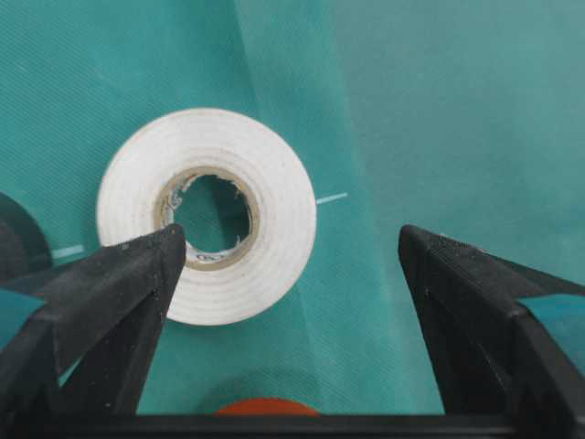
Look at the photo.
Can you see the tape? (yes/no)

Yes

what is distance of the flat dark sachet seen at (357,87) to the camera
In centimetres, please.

I can't find the flat dark sachet in this picture.

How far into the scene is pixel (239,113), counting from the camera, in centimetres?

Approximately 19.9 centimetres

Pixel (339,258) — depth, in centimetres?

Approximately 22.5 centimetres

